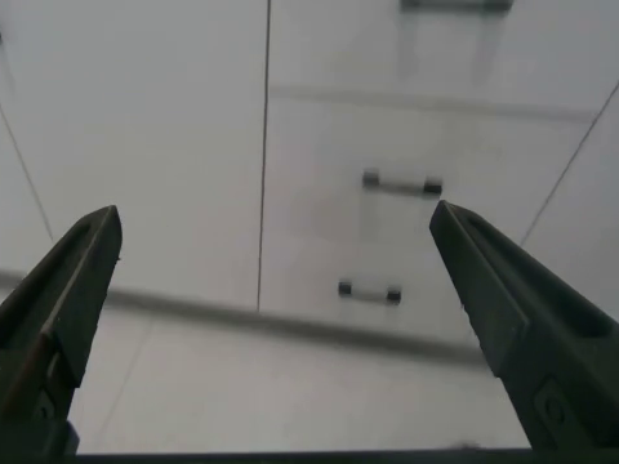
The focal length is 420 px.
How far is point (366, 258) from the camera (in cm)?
65.3
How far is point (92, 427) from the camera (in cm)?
71.8
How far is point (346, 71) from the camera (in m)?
0.469
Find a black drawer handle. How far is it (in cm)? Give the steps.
Pixel: (431, 188)
Edges: (362, 179), (441, 189)
Size in pixels = √((441 − 362)² + (189 − 179)²) = 80 px
Physical size ≈ 10.2 cm
Distance from the camera = focal length × physical size ÷ size in pixels = 420 × 10.2 ÷ 80 = 53.5 cm
